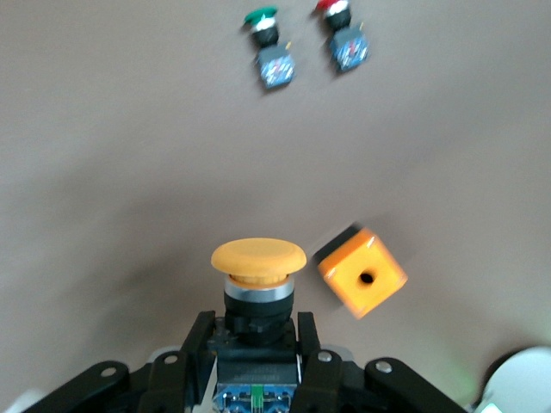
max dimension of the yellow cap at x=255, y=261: 4 centimeters.
